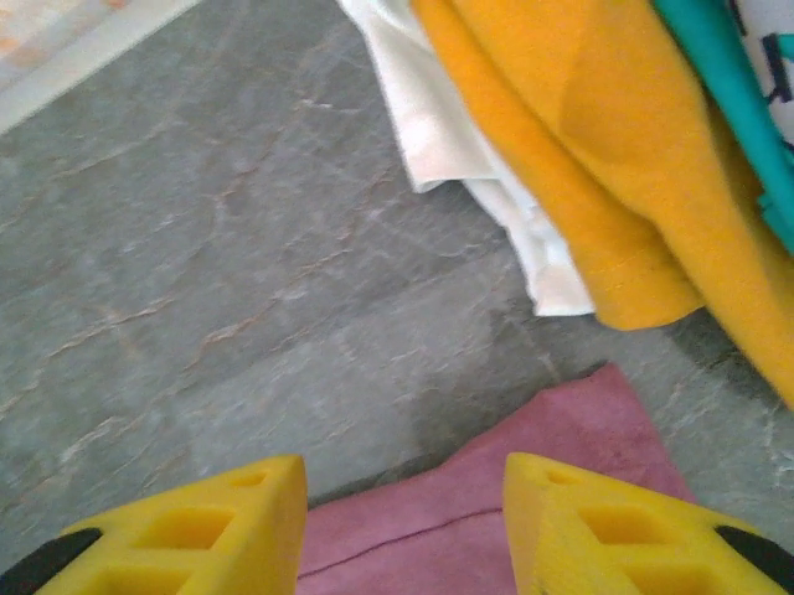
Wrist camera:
**how far to strafe and how far to raise or lower to aim at the maroon cloth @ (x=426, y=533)
Roughly is fine.**
Right by 0 inches; down by 3 inches.

**The maroon cloth: still ahead of the fingertips after they advance 1 inch in the direction they face? (yes/no)**
Yes.

